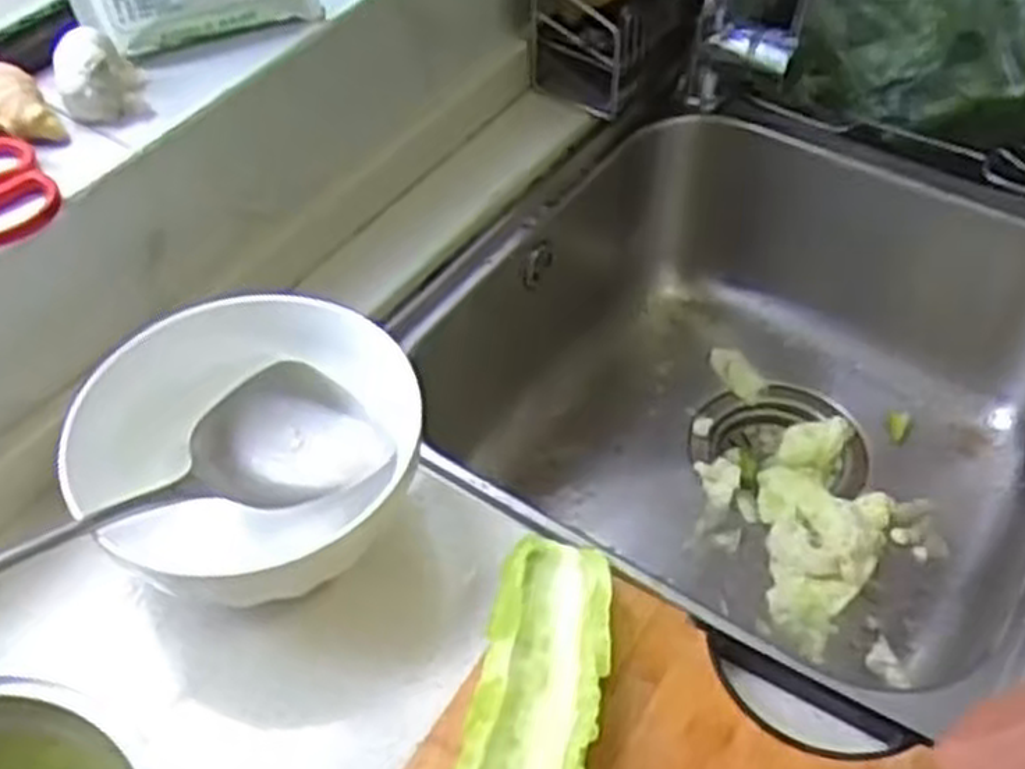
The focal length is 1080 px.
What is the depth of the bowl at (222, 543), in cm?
56.3
